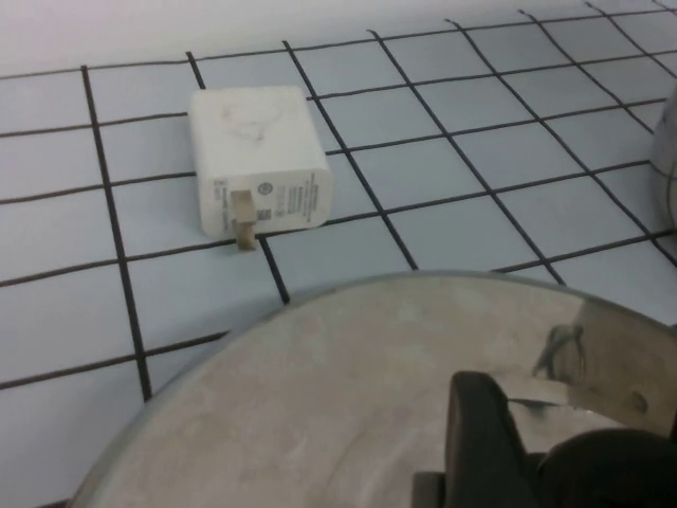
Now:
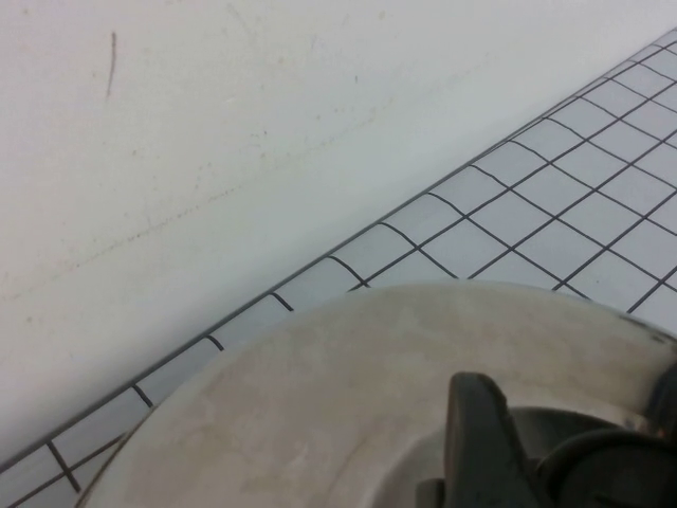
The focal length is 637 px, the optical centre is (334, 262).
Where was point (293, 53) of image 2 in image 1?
out of view
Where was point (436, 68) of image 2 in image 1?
out of view
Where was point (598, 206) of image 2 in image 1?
out of view
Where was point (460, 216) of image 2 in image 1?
out of view
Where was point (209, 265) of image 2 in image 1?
out of view
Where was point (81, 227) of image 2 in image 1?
out of view
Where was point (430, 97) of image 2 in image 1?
out of view
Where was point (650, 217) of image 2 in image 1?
out of view
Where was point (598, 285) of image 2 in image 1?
out of view
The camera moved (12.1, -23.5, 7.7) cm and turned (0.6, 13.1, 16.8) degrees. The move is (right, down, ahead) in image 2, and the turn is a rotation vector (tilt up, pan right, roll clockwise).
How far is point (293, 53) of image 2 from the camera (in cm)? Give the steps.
In image 1: out of view, so can't triangulate
Depth by eye ≈ 31.1 cm
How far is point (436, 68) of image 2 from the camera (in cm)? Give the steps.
In image 1: out of view, so can't triangulate
Depth by eye ≈ 39.2 cm
